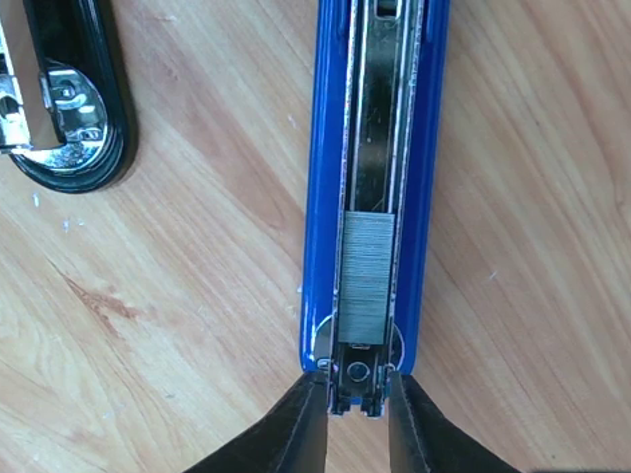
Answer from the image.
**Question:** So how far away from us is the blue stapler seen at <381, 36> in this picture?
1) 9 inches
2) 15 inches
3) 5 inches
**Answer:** 3) 5 inches

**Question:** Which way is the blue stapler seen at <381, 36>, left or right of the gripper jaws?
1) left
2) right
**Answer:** 2) right

